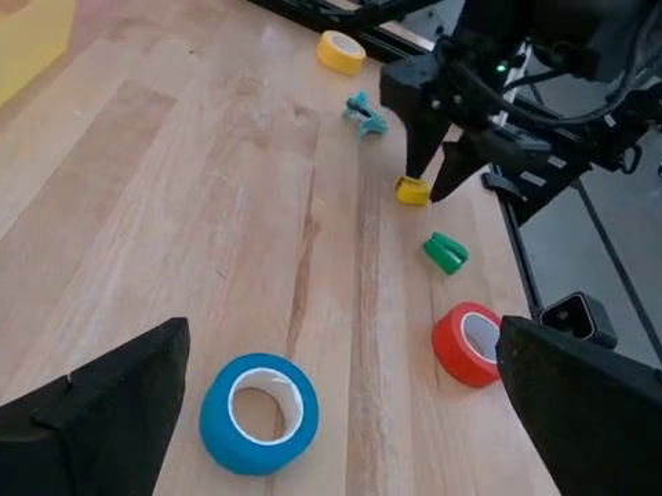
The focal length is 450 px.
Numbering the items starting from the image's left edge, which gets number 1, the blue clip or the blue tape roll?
the blue tape roll
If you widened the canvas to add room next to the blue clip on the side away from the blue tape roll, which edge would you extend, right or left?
right
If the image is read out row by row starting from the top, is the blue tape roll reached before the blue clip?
no
